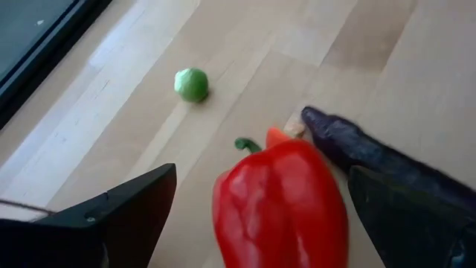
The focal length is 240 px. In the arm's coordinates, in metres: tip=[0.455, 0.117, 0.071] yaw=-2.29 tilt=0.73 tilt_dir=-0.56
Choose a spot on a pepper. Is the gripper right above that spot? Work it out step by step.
Pepper: at (282, 205)
Going straight down, the gripper lands at: (263, 182)
Gap right in the picture ≈ 0.008 m
Gap up in the picture ≈ -0.011 m
Picture right, in the arm's axes = (cos(yaw), sin(yaw)) = (cos(-2.29), sin(-2.29)) = (-0.659, -0.752)
Picture up, in the arm's axes = (-sin(yaw), cos(yaw)) = (0.752, -0.659)
Move = gap right * picture right + gap up * picture up = 0.008 * (-0.659, -0.752) + (-0.011) * (0.752, -0.659) = (-0.014, 0.001) m
Target = tip + move = (0.455, 0.117) + (-0.014, 0.001) = (0.441, 0.118) m
Length of the move = sqrt((-0.014)^2 + 0.001^2) = 0.014 m
Lined up (within 0.02 m)? 0.014 < 0.02, so yes
